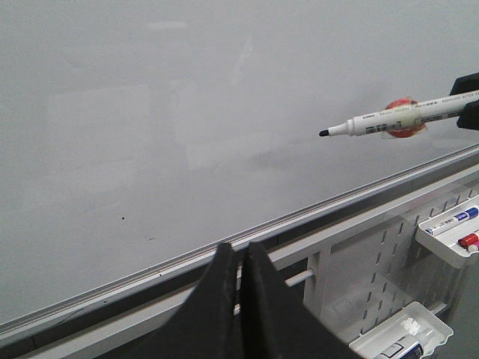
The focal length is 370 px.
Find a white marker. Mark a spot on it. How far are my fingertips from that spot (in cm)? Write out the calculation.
Where the fingertips would meet: pixel (238, 269), depth ≈ 11.6 cm
White marker: pixel (405, 116), depth ≈ 26.0 cm
Forward = object depth − fingertip depth = 26.0 − 11.6 = 14.4 cm
Right of the fingertips ≈ 11.6 cm
Down from the fingertips ≈ -6.7 cm
Distance = √(forward² + right² + down²) = √(14.4² + 11.6² + (-6.7)²) = 19.7 cm
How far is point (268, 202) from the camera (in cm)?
37.7
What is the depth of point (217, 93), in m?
0.295
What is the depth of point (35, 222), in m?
0.259
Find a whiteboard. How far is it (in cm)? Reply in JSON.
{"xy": [162, 123], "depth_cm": 27.9}
